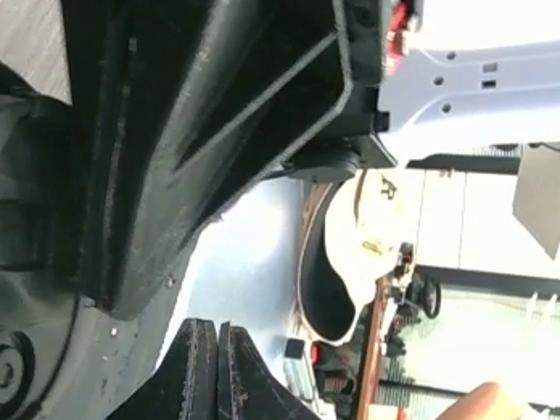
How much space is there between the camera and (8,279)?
115 millimetres

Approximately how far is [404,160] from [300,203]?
473 millimetres

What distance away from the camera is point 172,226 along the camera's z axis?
5.62 inches

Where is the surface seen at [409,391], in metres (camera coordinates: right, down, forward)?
(0.790, 1.116, 3.874)

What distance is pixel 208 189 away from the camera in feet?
0.50

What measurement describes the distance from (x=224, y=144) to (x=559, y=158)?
3.472 ft

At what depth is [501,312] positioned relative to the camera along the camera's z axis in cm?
416.9

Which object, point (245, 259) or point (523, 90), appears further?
point (245, 259)

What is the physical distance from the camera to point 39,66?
29.4 cm

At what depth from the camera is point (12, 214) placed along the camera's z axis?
0.12 m

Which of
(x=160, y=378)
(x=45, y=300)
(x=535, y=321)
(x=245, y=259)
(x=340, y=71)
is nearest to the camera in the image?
(x=160, y=378)

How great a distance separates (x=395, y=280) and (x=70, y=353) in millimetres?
3104

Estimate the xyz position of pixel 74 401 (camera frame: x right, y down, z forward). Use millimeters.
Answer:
(-115, 108, 341)

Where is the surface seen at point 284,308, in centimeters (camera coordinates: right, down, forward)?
(0.4, 13.3, 85.0)

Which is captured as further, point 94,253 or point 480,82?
point 480,82

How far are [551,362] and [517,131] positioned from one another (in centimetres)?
408.6

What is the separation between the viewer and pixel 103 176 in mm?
127

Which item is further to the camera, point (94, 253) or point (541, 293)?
point (541, 293)

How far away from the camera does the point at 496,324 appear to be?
414.3 centimetres

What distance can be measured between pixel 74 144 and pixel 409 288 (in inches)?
161.38

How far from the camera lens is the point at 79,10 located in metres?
0.12

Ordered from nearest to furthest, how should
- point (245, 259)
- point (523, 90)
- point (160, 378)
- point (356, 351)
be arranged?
point (160, 378)
point (523, 90)
point (245, 259)
point (356, 351)

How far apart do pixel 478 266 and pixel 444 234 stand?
30.4cm
